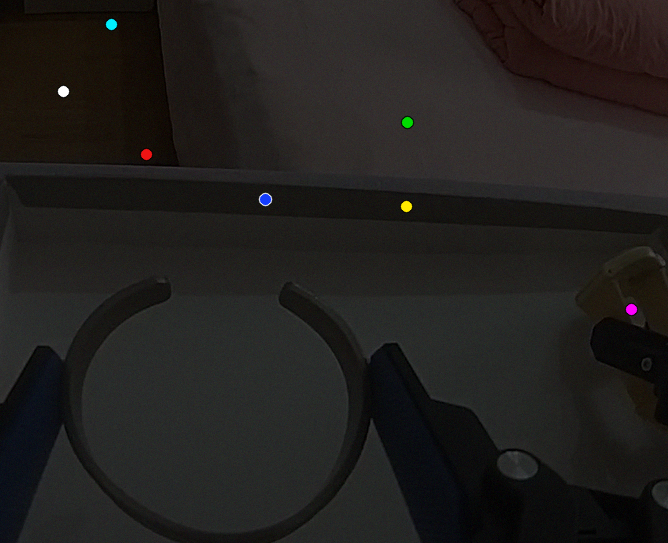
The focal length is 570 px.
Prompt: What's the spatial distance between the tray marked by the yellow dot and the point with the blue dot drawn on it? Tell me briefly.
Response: Close to 5.9 centimeters.

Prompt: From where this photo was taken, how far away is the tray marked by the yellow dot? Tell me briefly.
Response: 22.6 centimeters from the camera.

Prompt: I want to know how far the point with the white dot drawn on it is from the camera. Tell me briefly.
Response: The point with the white dot drawn on it sits about 129.8 centimeters away.

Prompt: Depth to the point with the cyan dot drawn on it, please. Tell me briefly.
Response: Estimated at 152.6 centimeters.

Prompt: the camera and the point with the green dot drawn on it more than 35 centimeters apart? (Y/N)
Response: Y

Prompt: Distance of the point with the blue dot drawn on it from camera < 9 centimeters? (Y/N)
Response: N

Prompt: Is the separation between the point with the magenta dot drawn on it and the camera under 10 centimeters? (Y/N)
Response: N

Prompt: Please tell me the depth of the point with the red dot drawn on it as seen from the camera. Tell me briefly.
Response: Maybe 125.5 centimeters.

